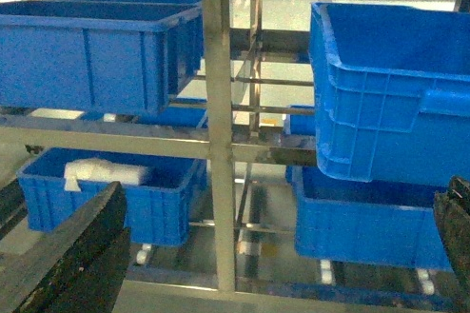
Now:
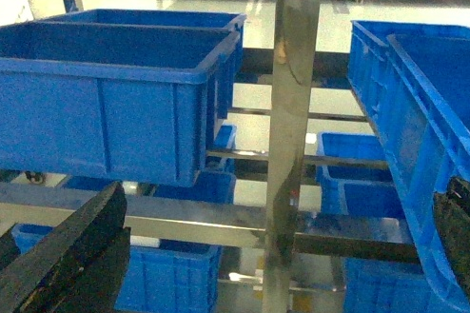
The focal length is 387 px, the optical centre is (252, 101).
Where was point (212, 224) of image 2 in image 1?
[170, 138]
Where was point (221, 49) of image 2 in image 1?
[183, 14]
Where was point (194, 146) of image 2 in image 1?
[158, 81]
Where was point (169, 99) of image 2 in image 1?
[138, 44]
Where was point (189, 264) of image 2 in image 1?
[163, 196]
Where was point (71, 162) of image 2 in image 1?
[63, 96]
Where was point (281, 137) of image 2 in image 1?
[213, 62]
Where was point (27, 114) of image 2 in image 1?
[29, 59]
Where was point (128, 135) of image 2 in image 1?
[107, 74]
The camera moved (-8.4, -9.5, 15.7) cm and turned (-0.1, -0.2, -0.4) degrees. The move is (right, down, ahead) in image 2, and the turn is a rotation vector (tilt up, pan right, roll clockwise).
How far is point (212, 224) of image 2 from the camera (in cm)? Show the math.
Match in image 1: (170, 138)
Lens distortion: small
Without the rotation = (170, 138) rotated by (0.1, 0.2, 0.4) degrees = (171, 137)
Disparity in y = 137 - 224 = -87 px
Pixels from centre = 137 - 101 = 36 px
Depth = (focal length * move down - pixels from centre * move ahead) / disparity = (387 * (-9.5) - 36 * 15.7) / (-87) = (-3676.5 - 565.2) / (-87) = -4241.7 / (-87) = 48.8 cm
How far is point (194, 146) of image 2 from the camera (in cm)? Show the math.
Match in image 1: (158, 81)
Lens distortion: small
Without the rotation = (158, 81) rotated by (0.1, 0.2, 0.4) degrees = (160, 80)
Disparity in y = 80 - 146 = -66 px
Pixels from centre = 80 - 101 = -21 px
Depth = (focal length * move down - pixels from centre * move ahead) / disparity = (387 * (-9.5) - (-21) * 15.7) / (-66) = (-3676.5 - (-329.7)) / (-66) = -3346.8 / (-66) = 50.7 cm
